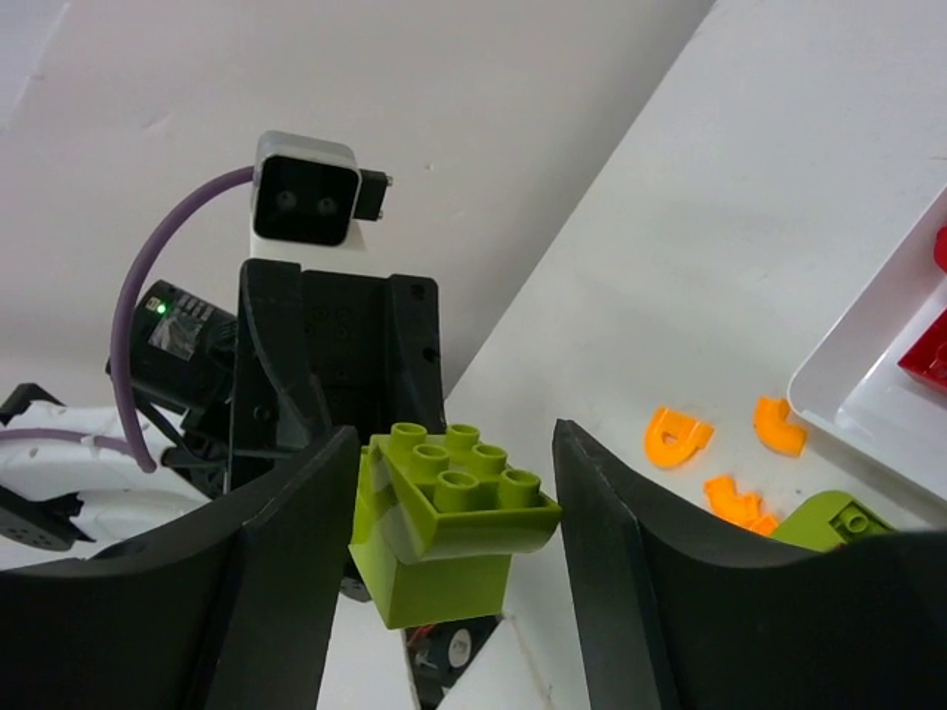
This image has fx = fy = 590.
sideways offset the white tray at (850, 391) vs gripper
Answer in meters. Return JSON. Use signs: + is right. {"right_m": 0.206}
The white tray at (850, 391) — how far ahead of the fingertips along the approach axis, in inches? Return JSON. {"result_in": 4.1}
